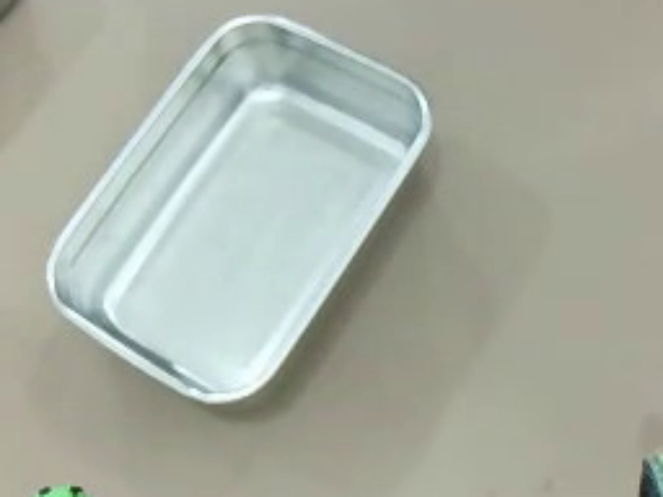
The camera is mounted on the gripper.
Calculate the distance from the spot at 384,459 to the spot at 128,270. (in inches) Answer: Approximately 6.6 in.
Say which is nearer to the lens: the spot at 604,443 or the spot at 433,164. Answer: The spot at 604,443.
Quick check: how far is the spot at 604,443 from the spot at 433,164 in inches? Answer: Approximately 6.7 in.
